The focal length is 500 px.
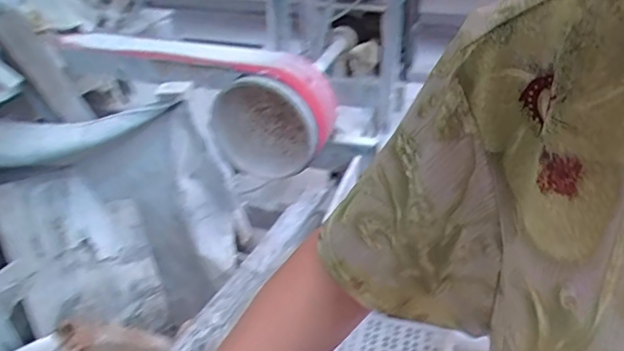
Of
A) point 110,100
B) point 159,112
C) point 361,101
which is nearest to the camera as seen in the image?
point 159,112

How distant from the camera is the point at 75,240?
1.199m

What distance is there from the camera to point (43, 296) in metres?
1.191

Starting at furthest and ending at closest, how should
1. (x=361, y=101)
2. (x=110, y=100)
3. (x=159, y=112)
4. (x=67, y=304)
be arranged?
1. (x=361, y=101)
2. (x=110, y=100)
3. (x=67, y=304)
4. (x=159, y=112)

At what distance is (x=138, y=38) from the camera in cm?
139.2

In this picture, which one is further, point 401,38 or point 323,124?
point 401,38

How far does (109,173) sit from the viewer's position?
117.1 cm

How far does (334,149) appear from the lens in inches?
57.83

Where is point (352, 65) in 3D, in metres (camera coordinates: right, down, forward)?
(0.141, -0.384, 1.744)

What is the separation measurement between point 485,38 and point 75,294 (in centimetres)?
128.6

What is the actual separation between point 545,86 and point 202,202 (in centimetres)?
108.1

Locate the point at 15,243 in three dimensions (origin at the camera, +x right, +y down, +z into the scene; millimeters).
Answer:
(-681, 156, 1147)

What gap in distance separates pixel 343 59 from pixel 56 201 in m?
1.006

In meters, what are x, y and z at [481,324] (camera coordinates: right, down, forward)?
(0.094, 0.083, 0.277)

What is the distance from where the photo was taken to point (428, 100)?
0.234 metres

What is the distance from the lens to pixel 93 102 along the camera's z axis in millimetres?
1521

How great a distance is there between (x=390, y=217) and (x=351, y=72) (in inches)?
60.09

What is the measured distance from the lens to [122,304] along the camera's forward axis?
127.0cm

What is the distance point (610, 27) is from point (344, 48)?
160.1 centimetres

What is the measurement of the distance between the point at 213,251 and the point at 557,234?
1154 millimetres

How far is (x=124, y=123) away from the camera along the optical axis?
107.9 cm

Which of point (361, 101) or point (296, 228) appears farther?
point (361, 101)

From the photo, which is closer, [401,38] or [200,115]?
[200,115]
